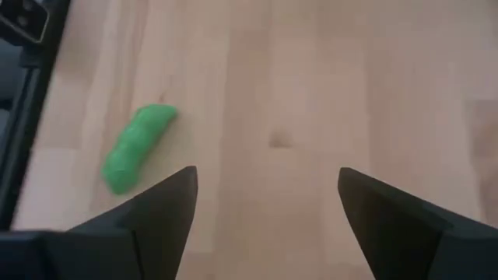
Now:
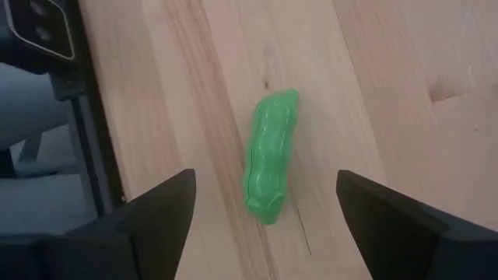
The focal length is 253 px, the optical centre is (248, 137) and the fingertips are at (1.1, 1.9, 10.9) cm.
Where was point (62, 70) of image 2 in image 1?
[32, 47]
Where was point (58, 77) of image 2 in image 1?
[27, 51]
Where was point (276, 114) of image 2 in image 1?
[145, 117]
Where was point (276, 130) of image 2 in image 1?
[141, 127]
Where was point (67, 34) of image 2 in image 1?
[43, 26]
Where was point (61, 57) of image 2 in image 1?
[29, 39]
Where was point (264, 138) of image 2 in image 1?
[131, 130]
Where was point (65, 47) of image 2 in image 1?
[37, 33]
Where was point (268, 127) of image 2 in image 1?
[137, 124]
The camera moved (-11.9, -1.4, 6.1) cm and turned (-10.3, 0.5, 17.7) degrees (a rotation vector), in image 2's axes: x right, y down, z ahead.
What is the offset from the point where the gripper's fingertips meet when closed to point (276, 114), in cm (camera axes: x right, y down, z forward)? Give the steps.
Same point in image 1: (145, 117)
Lens distortion: small
Corrected for the turn = (145, 117) rotated by (10.3, -0.5, -17.7) degrees = (132, 105)
Shift in x = 132 - 276 = -144 px
Pixels from centre = 132 - 248 = -116 px
Depth = (focal length × move right - pixels from centre × move ahead) / shift = (253 × (-11.9) - (-116) × 6.1) / (-144) = (-3010.7 - (-707.6)) / (-144) = -2303.1 / (-144) = 16.0 cm
Right of the camera = (x - centre x) × depth / focal length = (276 - 248) × 16.0 / 253 = 1.8 cm
Down from the camera = (y - centre y) × depth / focal length = (114 - 137) × 16.0 / 253 = -1.5 cm
From the fingertips = (right, down, depth) - fingertips = (1.8, -1.5, 16.0) - (1.1, 1.9, 10.9) = (0.7, -3.4, 5.1) cm
Between the fingers? no
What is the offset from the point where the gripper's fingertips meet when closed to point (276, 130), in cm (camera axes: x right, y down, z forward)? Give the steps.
Same point in image 1: (141, 127)
Lens distortion: small
Corrected for the turn = (141, 127) rotated by (10.3, -0.5, -17.7) degrees = (132, 116)
Shift in x = 132 - 276 = -144 px
Pixels from centre = 132 - 248 = -116 px
Depth = (focal length × move right - pixels from centre × move ahead) / shift = (253 × (-11.9) - (-116) × 6.1) / (-144) = (-3010.7 - (-707.6)) / (-144) = -2303.1 / (-144) = 16.0 cm
Right of the camera = (x - centre x) × depth / focal length = (276 - 248) × 16.0 / 253 = 1.8 cm
Down from the camera = (y - centre y) × depth / focal length = (130 - 137) × 16.0 / 253 = -0.4 cm
From the fingertips = (right, down, depth) - fingertips = (1.8, -0.4, 16.0) - (1.1, 1.9, 10.9) = (0.7, -2.3, 5.1) cm
Between the fingers? no
